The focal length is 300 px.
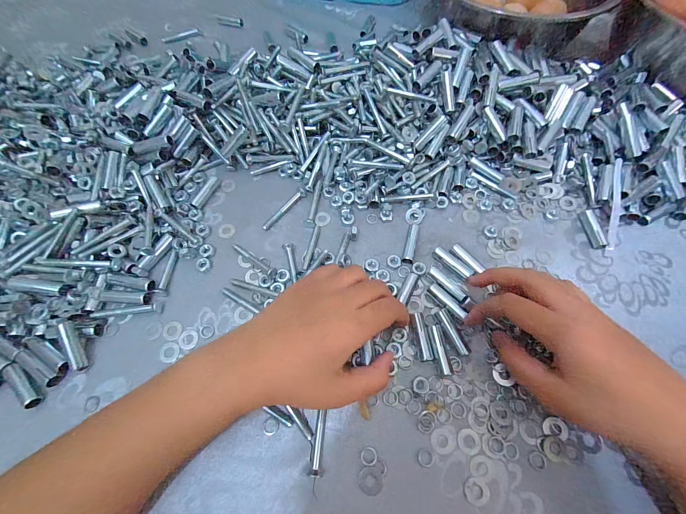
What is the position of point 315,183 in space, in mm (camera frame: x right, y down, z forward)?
(-29, -78, 315)

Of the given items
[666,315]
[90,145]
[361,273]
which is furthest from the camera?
[90,145]

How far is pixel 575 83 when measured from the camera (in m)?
0.316

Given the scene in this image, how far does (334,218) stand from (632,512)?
0.309 meters

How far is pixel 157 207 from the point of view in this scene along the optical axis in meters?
0.299

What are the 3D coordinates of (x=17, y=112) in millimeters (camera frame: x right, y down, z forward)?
(-342, -152, 314)

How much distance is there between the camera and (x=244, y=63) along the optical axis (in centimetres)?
32.4

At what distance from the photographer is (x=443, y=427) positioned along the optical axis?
0.729ft

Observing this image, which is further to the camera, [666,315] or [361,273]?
[666,315]

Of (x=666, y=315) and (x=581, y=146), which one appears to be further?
(x=581, y=146)

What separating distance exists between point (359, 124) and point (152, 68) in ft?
0.920

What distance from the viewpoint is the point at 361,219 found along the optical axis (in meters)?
0.302

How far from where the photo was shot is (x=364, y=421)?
22.5 centimetres

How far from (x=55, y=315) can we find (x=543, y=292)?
0.379 m

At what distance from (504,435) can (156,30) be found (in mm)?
659

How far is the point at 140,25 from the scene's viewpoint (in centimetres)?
45.6

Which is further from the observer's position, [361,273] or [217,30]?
[217,30]

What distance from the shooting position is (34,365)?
0.238m

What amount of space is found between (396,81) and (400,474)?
0.362 m

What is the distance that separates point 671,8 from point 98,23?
0.722m

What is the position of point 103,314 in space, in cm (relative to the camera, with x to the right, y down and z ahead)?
(-20.9, 5.0, 26.1)

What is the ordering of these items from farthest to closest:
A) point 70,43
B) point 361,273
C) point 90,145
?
point 70,43, point 90,145, point 361,273

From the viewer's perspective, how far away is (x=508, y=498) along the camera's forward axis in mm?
204
